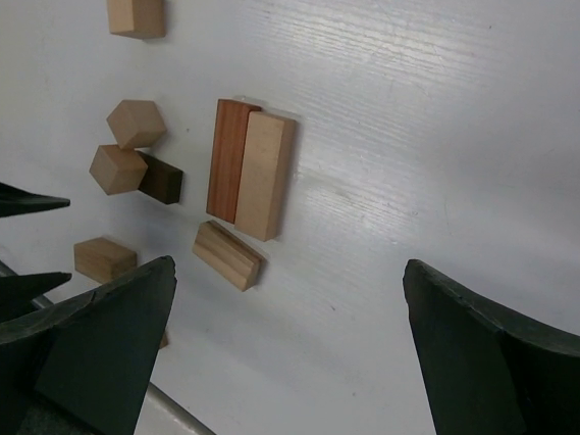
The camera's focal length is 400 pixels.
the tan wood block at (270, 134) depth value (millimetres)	273
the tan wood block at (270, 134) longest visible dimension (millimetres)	88
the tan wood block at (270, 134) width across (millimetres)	33
